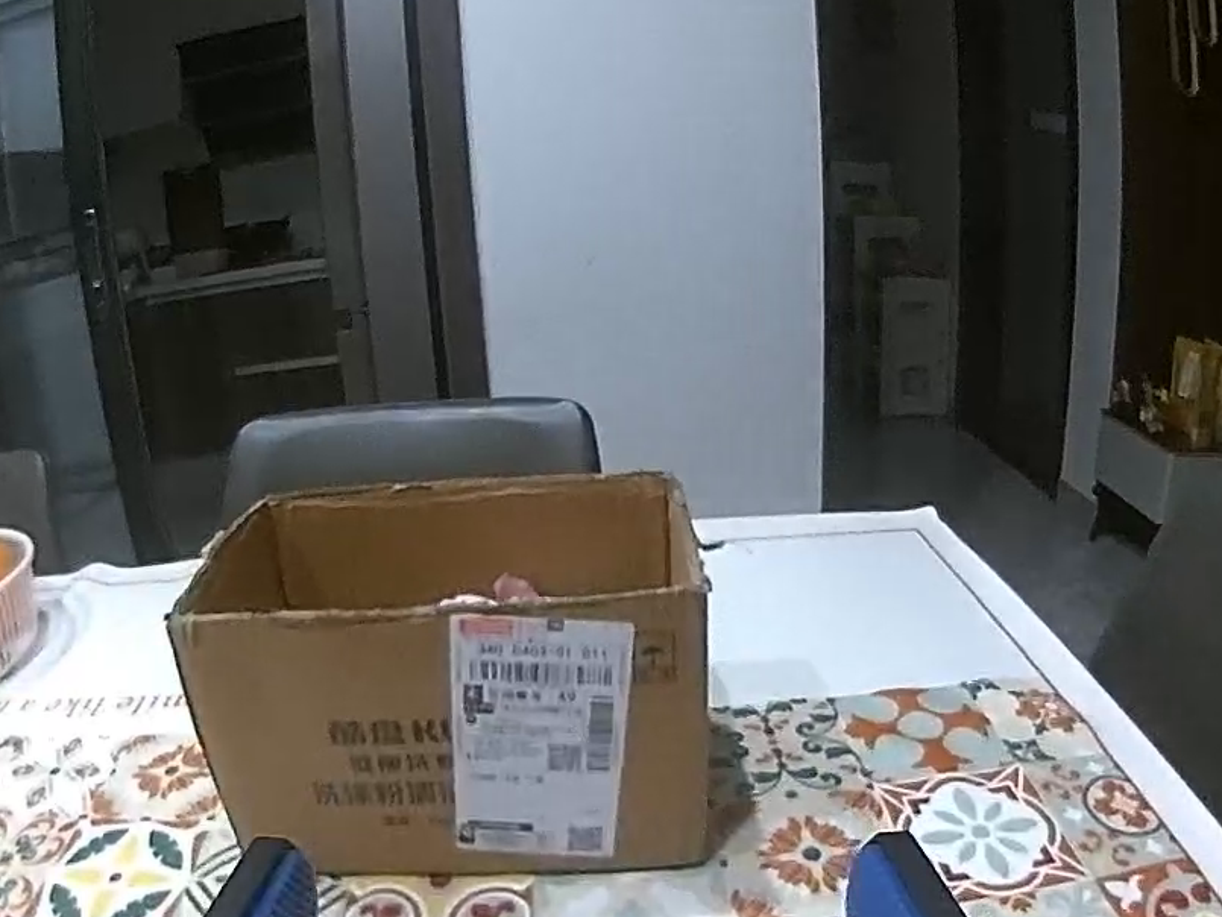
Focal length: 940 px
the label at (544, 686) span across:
7.2 centimeters
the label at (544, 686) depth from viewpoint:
38.4 centimeters
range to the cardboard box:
39.5 centimeters
